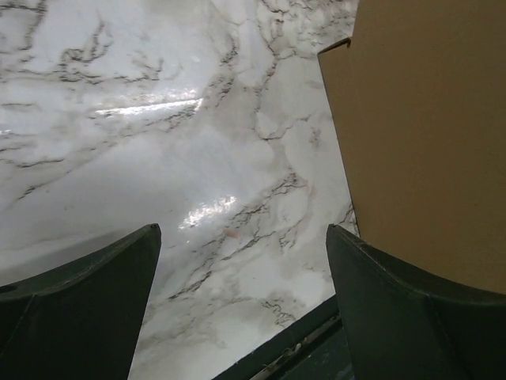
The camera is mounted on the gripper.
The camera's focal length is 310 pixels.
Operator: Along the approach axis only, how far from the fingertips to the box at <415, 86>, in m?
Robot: 0.082 m.
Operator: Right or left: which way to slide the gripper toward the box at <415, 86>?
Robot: Right.
